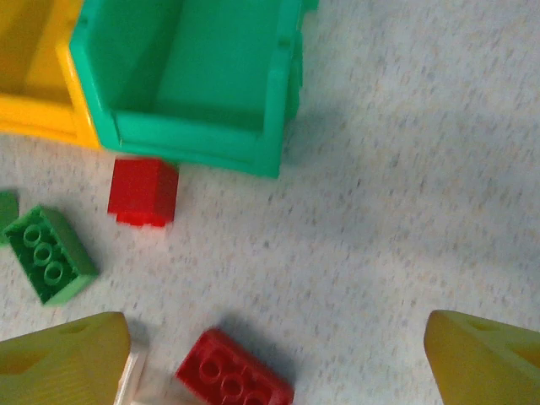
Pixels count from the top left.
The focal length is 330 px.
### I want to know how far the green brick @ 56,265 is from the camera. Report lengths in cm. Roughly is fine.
22cm

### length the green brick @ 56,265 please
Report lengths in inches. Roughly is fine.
3in

